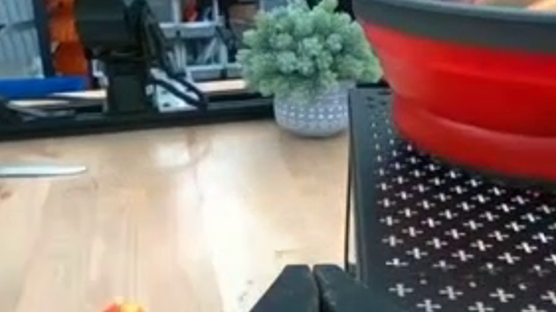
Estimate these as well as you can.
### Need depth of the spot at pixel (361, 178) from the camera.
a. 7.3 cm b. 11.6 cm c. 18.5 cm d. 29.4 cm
d

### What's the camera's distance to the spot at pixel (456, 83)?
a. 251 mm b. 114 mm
a

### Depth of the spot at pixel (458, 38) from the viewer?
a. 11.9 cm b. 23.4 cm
b

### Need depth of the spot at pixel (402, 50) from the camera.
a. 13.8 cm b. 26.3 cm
b

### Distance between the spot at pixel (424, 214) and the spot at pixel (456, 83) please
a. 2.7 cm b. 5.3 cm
b

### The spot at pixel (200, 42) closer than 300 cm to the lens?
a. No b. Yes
b

